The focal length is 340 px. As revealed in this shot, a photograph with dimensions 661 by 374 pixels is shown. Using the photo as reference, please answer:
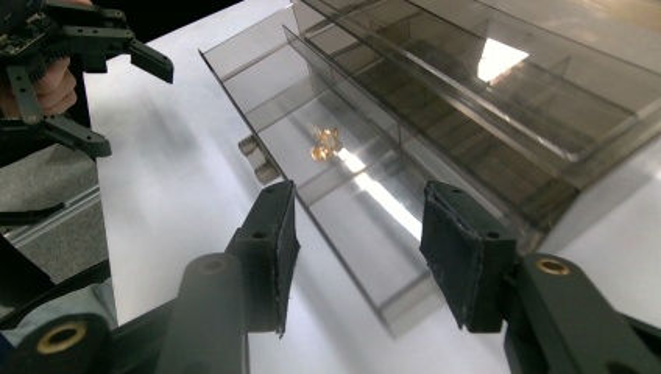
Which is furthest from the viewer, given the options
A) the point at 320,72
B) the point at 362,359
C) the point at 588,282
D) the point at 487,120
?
the point at 320,72

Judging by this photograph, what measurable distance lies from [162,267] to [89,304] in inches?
6.27

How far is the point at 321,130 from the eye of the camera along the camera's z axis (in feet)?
1.009

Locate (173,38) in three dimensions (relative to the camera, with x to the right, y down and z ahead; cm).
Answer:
(-21.7, -20.7, 46.9)

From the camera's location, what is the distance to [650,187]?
21.9 cm

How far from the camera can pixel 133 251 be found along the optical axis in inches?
10.63

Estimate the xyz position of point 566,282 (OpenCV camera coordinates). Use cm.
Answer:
(4.4, 1.8, 6.2)

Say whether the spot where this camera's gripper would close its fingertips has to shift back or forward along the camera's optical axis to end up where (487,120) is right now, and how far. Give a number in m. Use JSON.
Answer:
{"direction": "forward", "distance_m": 0.035}

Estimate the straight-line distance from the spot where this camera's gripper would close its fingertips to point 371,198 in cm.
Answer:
14.5

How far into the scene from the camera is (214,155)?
316 mm

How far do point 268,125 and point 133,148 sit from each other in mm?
146

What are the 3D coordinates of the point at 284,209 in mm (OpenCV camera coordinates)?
(-12, 6, 87)

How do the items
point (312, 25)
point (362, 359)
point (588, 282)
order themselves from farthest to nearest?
point (312, 25), point (362, 359), point (588, 282)

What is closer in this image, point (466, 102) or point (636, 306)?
point (466, 102)

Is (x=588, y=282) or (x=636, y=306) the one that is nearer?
(x=588, y=282)

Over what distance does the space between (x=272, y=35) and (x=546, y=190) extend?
0.223 meters

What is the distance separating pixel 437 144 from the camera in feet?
0.604

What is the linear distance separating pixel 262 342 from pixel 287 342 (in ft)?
0.053

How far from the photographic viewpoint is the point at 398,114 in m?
0.203

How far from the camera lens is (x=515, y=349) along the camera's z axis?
0.068 meters

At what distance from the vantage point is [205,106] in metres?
0.363

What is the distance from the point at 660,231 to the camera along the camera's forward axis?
0.202 meters

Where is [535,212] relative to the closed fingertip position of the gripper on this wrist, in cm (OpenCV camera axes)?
(7.8, 0.4, 3.0)

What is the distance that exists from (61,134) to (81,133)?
0.013 metres

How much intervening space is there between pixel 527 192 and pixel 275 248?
0.123 meters

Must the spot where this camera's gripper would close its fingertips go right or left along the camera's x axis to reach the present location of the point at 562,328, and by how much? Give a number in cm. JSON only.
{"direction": "right", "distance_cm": 2.7}
